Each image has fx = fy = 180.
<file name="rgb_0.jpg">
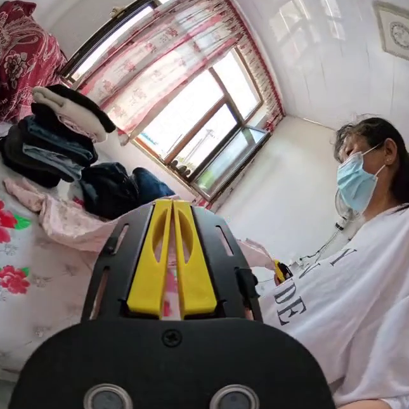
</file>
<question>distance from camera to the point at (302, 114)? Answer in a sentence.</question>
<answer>The camera is separated from the point at (302, 114) by 286 cm.</answer>
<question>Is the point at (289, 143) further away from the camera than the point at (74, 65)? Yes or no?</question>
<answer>Yes.</answer>
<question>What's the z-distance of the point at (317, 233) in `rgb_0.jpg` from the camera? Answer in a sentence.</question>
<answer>Measured from the camera, the point at (317, 233) in `rgb_0.jpg` is 220 cm away.</answer>
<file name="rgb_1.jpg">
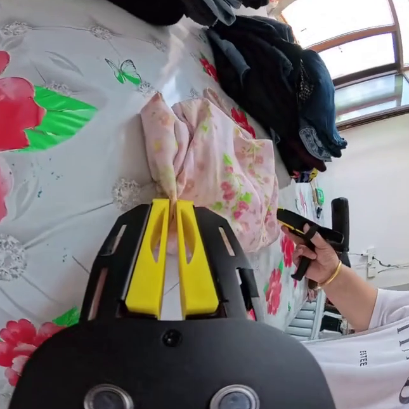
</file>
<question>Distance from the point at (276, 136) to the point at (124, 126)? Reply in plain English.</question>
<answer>Straight-line distance, the point at (124, 126) to the point at (276, 136): 65 cm.</answer>
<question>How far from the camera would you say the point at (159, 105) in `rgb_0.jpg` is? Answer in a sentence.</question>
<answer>The scene depth at the point at (159, 105) in `rgb_0.jpg` is 200 cm.</answer>
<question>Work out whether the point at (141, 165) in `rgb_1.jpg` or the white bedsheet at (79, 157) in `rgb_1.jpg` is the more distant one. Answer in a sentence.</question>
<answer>Between the point at (141, 165) in `rgb_1.jpg` and the white bedsheet at (79, 157) in `rgb_1.jpg`, the more distant from the lens is the point at (141, 165) in `rgb_1.jpg`.</answer>
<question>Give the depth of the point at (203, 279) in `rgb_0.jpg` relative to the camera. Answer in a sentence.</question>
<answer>The camera sees the point at (203, 279) in `rgb_0.jpg` at a depth of 7 cm.</answer>
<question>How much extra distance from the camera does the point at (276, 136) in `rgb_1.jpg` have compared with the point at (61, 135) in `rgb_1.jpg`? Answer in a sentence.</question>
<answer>Measured from the camera, the point at (276, 136) in `rgb_1.jpg` sits behind the point at (61, 135) in `rgb_1.jpg` by 55 cm.</answer>
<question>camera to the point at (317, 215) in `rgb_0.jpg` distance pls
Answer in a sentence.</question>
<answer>The estimated depth of the point at (317, 215) in `rgb_0.jpg` from the camera is 229 cm.</answer>
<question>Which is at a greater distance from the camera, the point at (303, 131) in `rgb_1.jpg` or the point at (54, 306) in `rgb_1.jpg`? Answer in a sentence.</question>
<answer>Of the two, the point at (303, 131) in `rgb_1.jpg` and the point at (54, 306) in `rgb_1.jpg`, the farther is the point at (303, 131) in `rgb_1.jpg`.</answer>
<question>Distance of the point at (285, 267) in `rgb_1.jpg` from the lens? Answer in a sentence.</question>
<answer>In camera coordinates, the point at (285, 267) in `rgb_1.jpg` has a depth of 57 cm.</answer>
